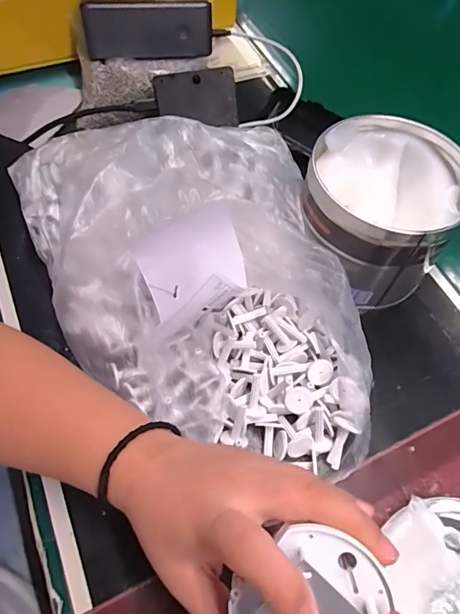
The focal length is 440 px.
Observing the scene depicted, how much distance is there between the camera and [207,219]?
0.30 m

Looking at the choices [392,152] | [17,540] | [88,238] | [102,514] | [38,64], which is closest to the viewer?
[102,514]

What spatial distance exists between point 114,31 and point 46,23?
8.3 cm

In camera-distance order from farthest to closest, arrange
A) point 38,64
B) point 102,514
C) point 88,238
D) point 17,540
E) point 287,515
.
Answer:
point 38,64, point 17,540, point 88,238, point 102,514, point 287,515

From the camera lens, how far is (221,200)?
0.30 m

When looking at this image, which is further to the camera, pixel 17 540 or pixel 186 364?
pixel 17 540

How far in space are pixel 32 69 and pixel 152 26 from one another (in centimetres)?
15.8

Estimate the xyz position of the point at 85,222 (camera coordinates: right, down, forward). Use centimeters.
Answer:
(-10.3, -6.0, 31.4)

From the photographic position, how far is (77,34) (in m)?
0.49

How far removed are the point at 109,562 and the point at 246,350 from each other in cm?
17.1

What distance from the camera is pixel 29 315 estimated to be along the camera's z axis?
1.239ft

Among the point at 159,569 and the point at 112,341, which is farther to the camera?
the point at 112,341

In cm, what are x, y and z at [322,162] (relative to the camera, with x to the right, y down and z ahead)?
(7.9, -12.3, 37.6)

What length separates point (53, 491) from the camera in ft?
0.96

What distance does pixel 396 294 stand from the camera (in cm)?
37.9

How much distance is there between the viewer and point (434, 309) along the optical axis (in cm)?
39.4

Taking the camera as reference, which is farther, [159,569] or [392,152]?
[392,152]

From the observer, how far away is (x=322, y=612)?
6.70 inches

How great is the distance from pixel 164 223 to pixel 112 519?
0.660ft

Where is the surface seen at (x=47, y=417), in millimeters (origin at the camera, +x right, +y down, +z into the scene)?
(-113, 69, 271)

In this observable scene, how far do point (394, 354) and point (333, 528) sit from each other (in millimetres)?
209

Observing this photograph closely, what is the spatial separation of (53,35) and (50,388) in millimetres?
408

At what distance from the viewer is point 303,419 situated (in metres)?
0.32
